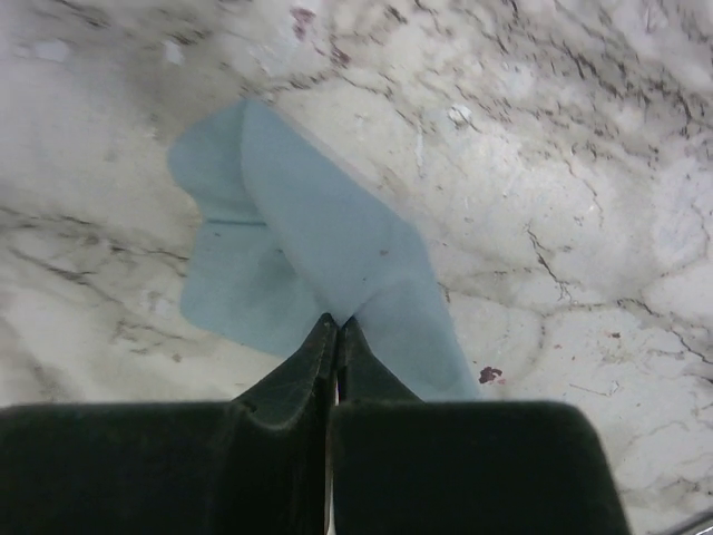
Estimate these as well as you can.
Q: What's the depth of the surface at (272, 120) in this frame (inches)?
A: 6.0in.
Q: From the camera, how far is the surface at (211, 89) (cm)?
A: 15.2cm.
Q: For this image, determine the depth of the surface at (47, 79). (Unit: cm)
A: 15.2cm.
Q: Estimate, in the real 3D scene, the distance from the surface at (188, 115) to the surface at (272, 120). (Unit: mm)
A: 30mm.
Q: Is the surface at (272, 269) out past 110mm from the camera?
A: Yep.
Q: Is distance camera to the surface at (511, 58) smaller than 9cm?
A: Nope.
